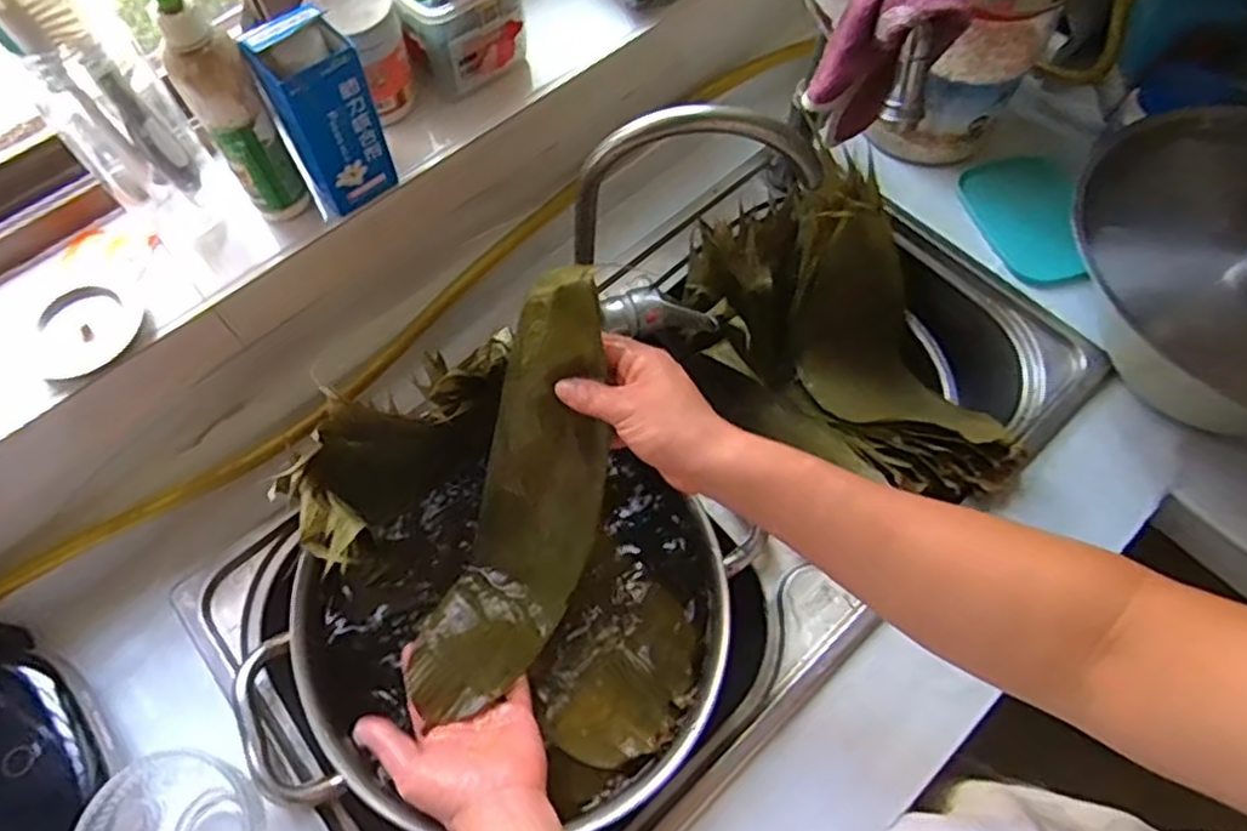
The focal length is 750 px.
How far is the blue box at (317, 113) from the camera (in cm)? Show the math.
Endpoints: (279, 14), (371, 201)
Actual span ≈ 14.4 cm
Apparent span = √((371 − 279)² + (201 − 14)²) = 208 px
Distance = focal length × actual span ÷ apparent span = 750 × 14.4 ÷ 208 = 51.9 cm
